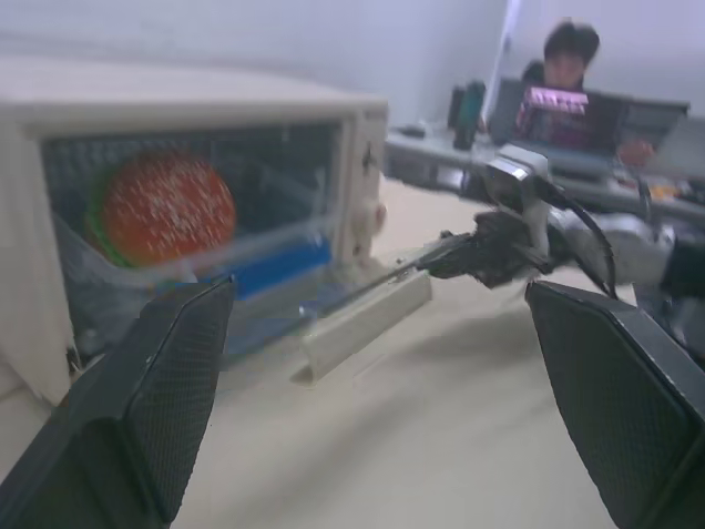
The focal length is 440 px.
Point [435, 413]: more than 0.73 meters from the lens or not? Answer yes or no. no
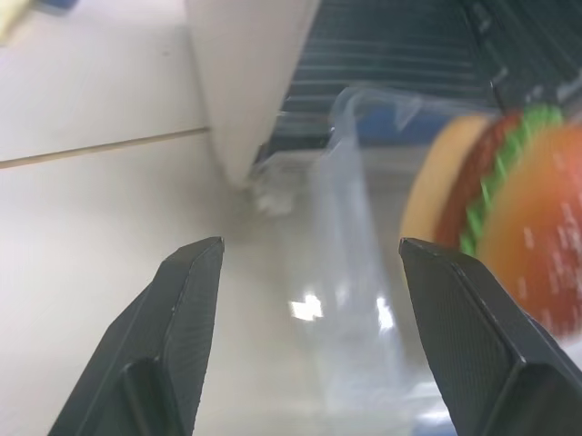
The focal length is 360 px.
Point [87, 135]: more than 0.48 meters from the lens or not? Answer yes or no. no
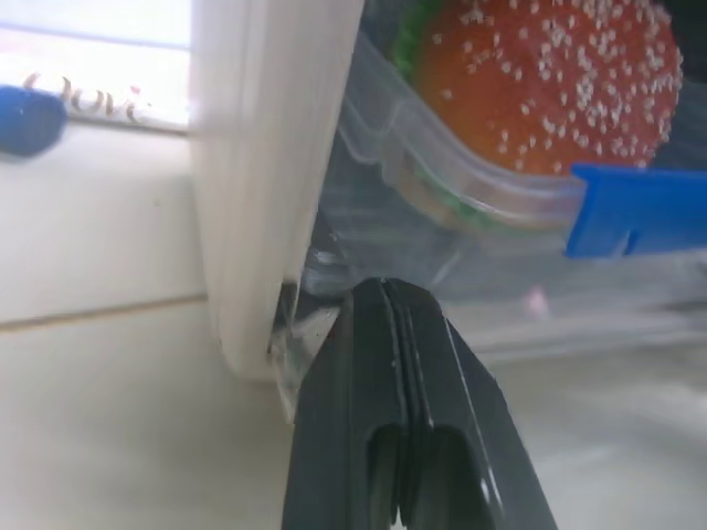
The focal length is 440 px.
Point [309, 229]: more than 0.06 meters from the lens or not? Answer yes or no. yes
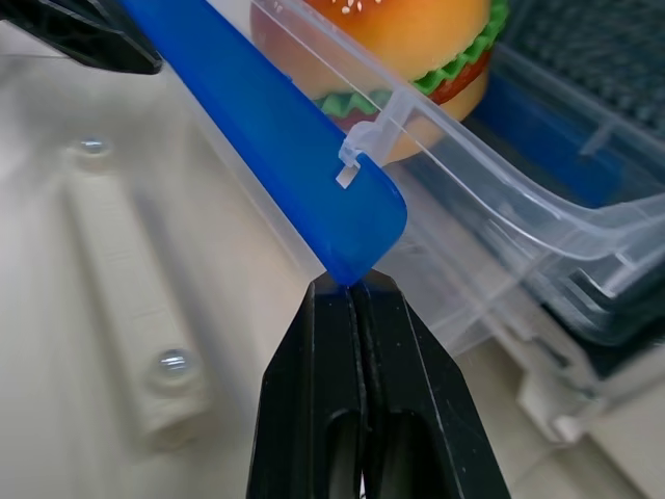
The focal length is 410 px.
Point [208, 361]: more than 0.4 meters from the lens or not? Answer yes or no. no
